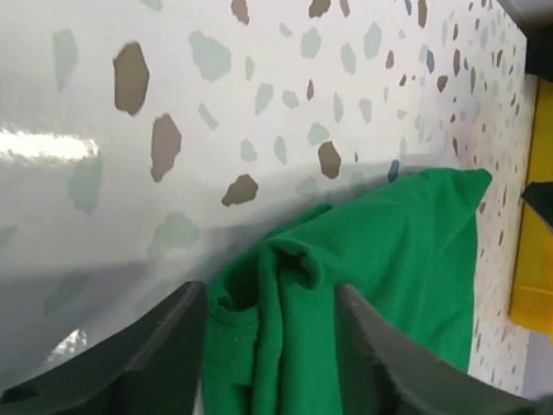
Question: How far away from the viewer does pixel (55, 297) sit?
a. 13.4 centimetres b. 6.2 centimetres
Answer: a. 13.4 centimetres

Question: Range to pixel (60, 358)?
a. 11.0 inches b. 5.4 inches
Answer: b. 5.4 inches

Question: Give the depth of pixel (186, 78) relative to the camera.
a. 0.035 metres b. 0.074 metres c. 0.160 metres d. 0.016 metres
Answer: c. 0.160 metres

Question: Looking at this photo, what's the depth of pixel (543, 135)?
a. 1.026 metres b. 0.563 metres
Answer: b. 0.563 metres

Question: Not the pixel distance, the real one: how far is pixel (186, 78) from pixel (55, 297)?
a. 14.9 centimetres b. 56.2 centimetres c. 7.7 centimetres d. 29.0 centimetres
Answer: c. 7.7 centimetres

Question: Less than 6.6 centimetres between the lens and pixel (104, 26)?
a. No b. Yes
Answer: a. No

